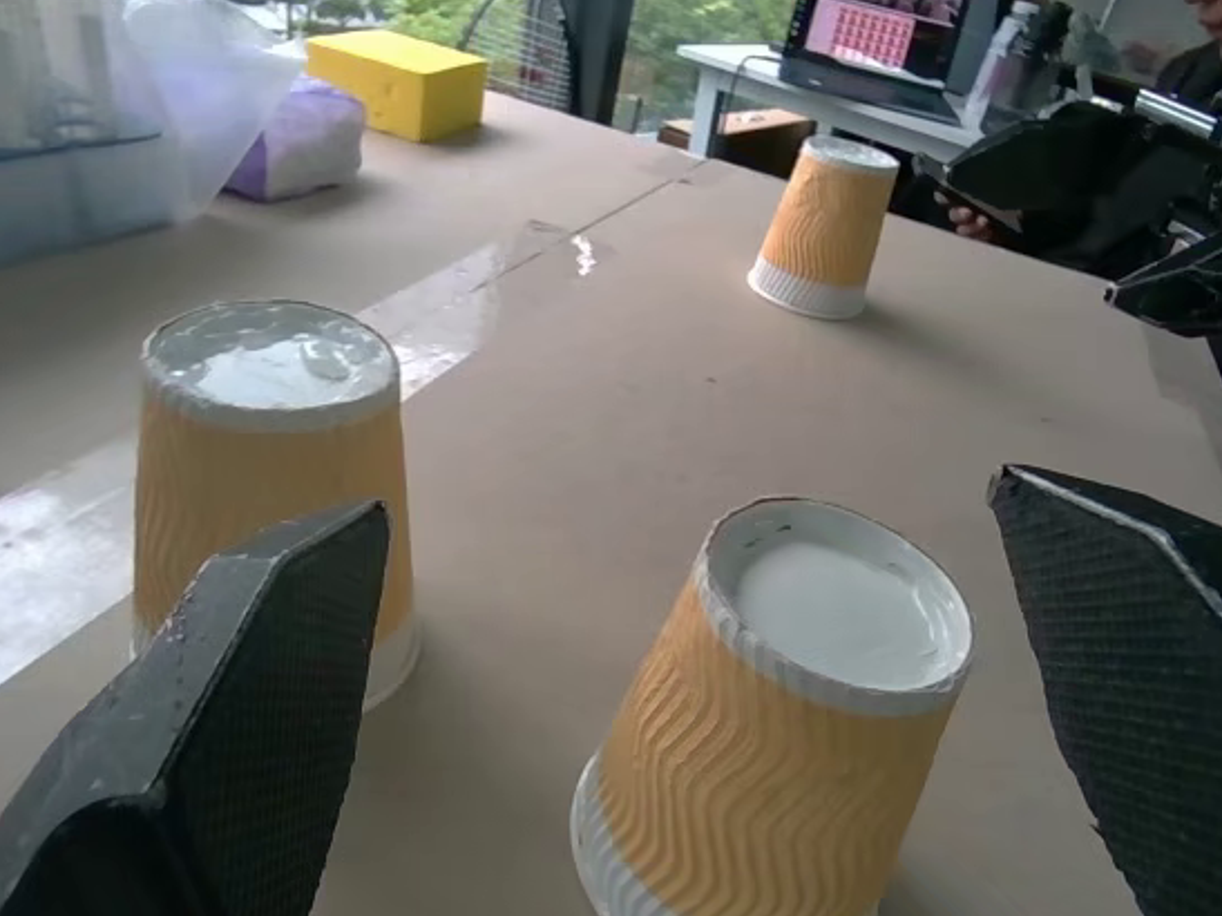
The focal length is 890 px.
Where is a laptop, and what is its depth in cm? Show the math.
Pixel: (876, 23)
Endpoints: (796, 10), (956, 48)
Apparent size = sqrt((956 - 796)^2 + (48 - 10)^2) = 164 px
Actual size: about 25.2 cm
Depth = focal length * actual size / apparent size = 890 * 25.2 / 164 = 136.8 cm
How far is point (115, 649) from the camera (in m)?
0.220
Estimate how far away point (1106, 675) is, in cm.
7.6
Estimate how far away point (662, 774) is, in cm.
16.7
